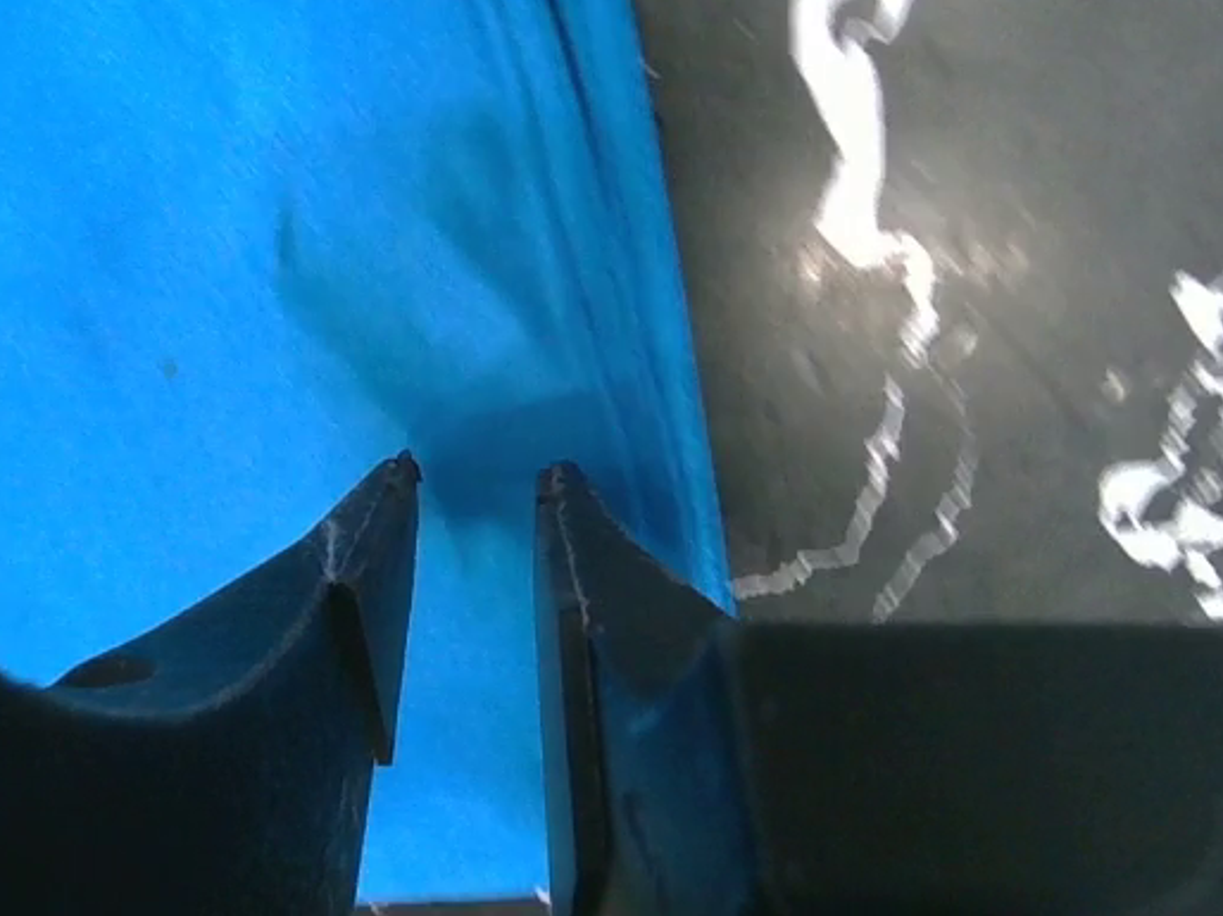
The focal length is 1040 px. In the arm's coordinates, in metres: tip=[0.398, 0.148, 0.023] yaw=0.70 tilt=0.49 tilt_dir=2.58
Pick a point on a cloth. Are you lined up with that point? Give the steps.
Cloth: at (89, 177)
Going straight down, the gripper lands at: (478, 457)
Gap right in the picture ≈ -0.054 m
Gap up in the picture ≈ 0.042 m
Picture right, in the arm's axes = (cos(yaw), sin(yaw)) = (cos(0.70), sin(0.70)) = (0.765, 0.644)
Picture up, in the arm's axes = (-sin(yaw), cos(yaw)) = (-0.644, 0.765)
Move = gap right * picture right + gap up * picture up = -0.054 * (0.765, 0.644) + 0.042 * (-0.644, 0.765) = (-0.068, -0.003) m
Goal = tip + move = (0.398, 0.148) + (-0.068, -0.003) = (0.330, 0.145) m
Distance to move = sqrt((-0.068)^2 + (-0.003)^2) = 0.068 m
Lined up (within 0.02 m)? 0.068 >= 0.02, so no
